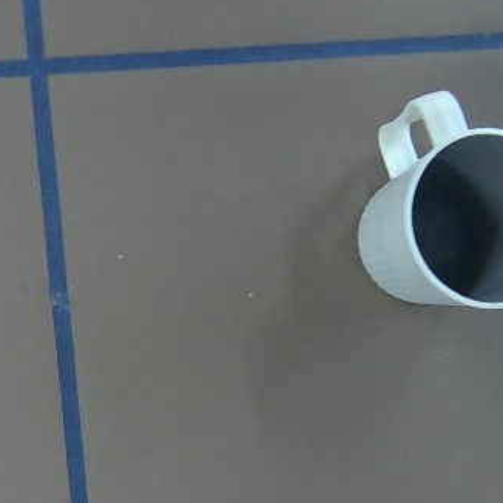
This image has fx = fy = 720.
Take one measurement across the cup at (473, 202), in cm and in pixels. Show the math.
Physical size ≈ 8.3 cm
Edge pixels: (451, 304), (489, 129)
Size in the image = sqrt((489 - 451)^2 + (304 - 129)^2) = 179 px
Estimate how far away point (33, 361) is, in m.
0.411
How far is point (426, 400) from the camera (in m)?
0.429
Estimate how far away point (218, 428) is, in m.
0.419
